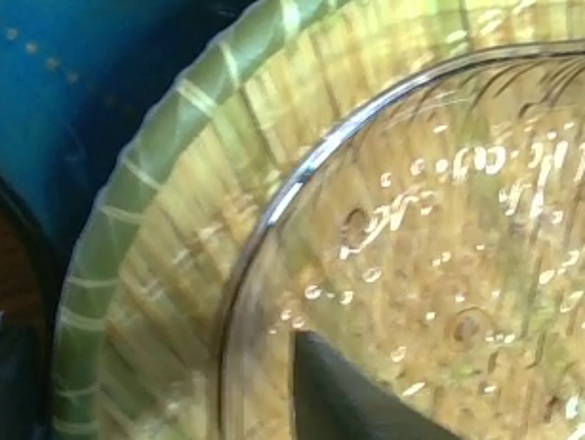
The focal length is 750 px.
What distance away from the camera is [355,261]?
0.148 meters

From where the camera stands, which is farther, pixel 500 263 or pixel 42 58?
pixel 500 263

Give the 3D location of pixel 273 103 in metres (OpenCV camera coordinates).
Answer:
(-0.003, -0.019, 0.124)

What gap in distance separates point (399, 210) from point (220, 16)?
5.2 centimetres

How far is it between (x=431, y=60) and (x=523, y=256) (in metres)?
0.054

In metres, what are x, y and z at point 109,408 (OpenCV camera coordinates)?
(-0.033, 0.034, 0.131)

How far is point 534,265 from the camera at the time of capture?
171 millimetres

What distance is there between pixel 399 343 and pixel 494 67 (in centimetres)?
5.9

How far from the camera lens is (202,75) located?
0.115 meters

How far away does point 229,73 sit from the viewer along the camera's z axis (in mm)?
117

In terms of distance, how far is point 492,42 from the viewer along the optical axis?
144 mm

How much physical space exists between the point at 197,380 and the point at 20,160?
53 mm

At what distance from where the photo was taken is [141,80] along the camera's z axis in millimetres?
121

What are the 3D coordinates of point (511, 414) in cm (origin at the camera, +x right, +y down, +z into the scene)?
(5.1, 4.5, 18.0)

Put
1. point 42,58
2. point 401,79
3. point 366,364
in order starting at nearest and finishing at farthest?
1. point 42,58
2. point 401,79
3. point 366,364

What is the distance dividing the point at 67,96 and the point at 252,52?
0.030 meters

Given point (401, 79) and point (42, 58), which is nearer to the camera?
point (42, 58)

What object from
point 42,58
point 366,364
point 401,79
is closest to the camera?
point 42,58

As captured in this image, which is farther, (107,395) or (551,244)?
(551,244)

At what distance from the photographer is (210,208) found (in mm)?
127

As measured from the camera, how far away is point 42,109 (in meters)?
0.115

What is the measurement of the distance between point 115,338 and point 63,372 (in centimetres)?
1.1

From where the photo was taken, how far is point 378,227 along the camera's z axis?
148 millimetres
